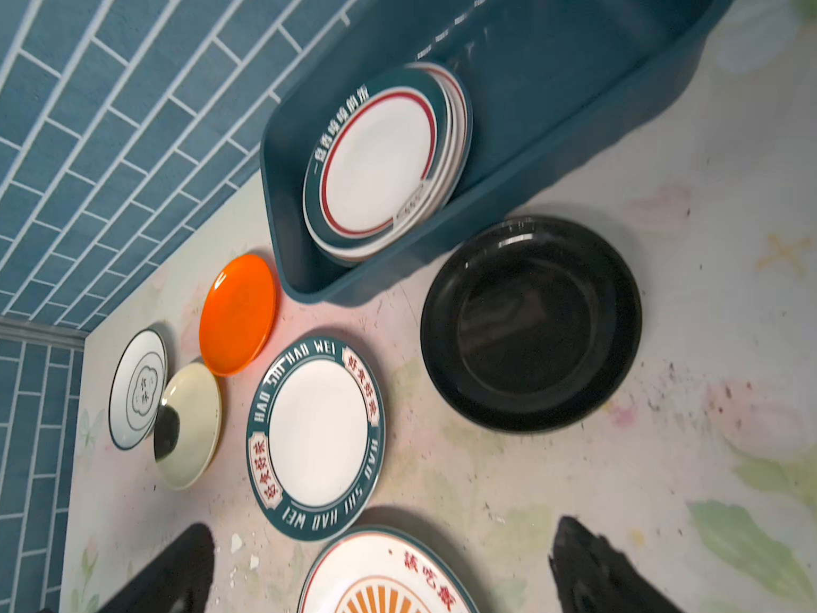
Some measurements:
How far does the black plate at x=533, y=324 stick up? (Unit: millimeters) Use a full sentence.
In this pose, the height of the black plate at x=533, y=324 is 19 millimeters.
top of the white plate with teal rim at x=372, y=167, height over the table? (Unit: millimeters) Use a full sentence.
Measured up from the table, the highest point of the white plate with teal rim at x=372, y=167 is at 34 millimeters.
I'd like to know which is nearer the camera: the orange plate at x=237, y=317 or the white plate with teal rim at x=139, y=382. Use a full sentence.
Of the orange plate at x=237, y=317 and the white plate with teal rim at x=139, y=382, the lower depth value goes to the orange plate.
